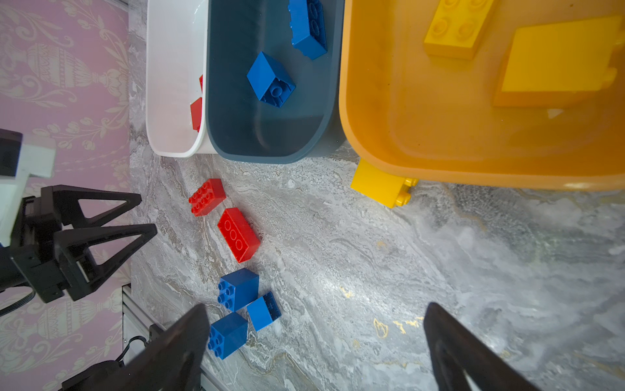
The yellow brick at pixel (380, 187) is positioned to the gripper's right.
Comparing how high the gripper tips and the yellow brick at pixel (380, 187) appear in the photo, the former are lower.
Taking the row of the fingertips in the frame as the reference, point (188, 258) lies above it.
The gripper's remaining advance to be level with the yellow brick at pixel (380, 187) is 9.2 cm.
